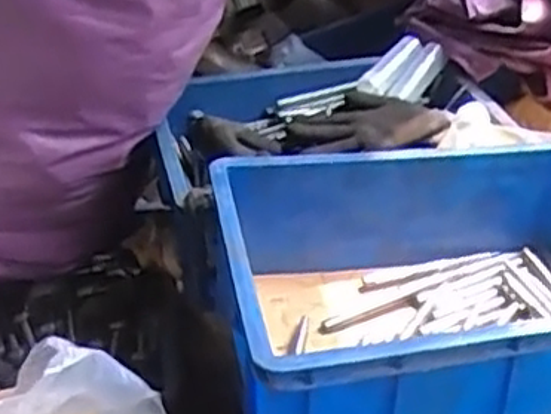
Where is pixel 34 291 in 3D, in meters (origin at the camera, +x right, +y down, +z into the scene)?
(-0.290, 0.102, 1.090)

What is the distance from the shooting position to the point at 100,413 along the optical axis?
29.63 inches

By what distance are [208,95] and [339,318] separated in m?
0.357

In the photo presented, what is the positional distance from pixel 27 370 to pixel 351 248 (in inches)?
13.94

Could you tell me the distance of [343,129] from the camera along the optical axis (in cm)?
105.0

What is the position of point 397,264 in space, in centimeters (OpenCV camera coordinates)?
(12.8, 6.1, 93.4)

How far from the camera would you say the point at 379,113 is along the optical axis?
105.0 cm

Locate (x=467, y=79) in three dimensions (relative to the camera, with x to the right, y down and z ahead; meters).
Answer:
(0.238, -0.159, 1.095)

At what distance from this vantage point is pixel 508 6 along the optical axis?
3.476 ft

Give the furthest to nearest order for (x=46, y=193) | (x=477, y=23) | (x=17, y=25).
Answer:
(x=477, y=23)
(x=46, y=193)
(x=17, y=25)

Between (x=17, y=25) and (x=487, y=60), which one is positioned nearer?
(x=17, y=25)

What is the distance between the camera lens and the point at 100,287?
123.2 centimetres

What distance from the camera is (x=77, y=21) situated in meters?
0.829

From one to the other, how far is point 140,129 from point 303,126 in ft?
0.701

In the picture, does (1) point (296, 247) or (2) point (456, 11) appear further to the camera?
(2) point (456, 11)

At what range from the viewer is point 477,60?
3.598ft

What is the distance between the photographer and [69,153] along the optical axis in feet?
3.065

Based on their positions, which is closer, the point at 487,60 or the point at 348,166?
the point at 348,166

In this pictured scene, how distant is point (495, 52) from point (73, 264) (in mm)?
596

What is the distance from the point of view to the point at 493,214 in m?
0.922

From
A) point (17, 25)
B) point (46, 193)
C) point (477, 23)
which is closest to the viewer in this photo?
point (17, 25)

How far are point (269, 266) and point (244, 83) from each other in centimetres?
29.9

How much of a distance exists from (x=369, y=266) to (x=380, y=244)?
0.097ft
